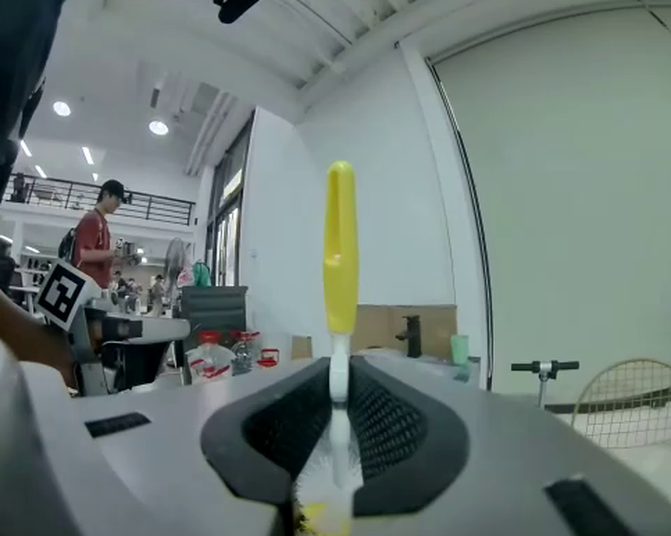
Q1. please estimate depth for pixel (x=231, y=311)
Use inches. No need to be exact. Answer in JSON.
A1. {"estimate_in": 59}

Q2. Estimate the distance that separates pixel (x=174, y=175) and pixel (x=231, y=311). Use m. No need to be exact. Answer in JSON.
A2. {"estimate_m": 5.68}

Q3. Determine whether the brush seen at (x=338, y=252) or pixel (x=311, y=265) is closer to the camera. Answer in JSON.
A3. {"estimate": "brush seen at (x=338, y=252)"}

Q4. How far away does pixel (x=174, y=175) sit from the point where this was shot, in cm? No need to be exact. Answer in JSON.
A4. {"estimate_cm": 474}

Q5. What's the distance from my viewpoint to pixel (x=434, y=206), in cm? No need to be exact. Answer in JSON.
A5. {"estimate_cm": 89}

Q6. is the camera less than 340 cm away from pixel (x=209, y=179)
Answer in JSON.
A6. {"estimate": false}

